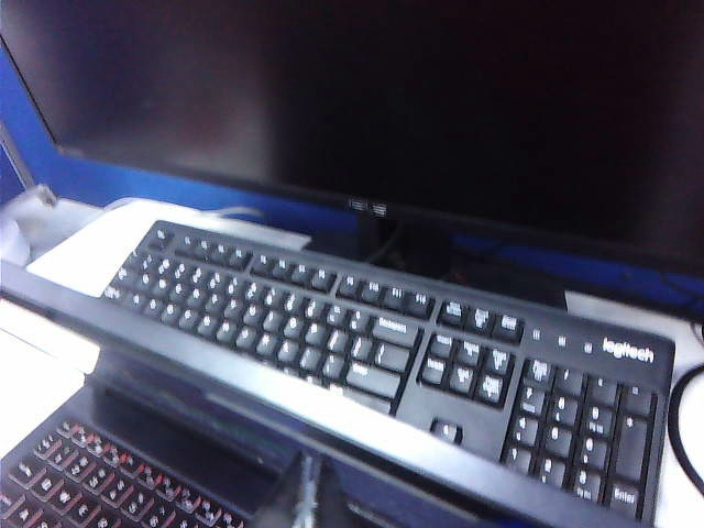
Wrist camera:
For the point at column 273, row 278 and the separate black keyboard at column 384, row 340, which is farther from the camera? point at column 273, row 278
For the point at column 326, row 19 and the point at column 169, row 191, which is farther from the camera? point at column 169, row 191
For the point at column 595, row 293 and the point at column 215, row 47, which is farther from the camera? point at column 595, row 293
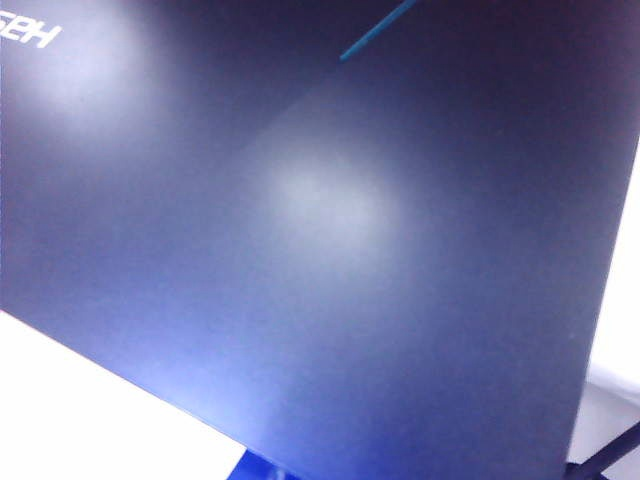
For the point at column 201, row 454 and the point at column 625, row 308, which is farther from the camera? point at column 201, row 454
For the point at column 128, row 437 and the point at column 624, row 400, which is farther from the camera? point at column 128, row 437
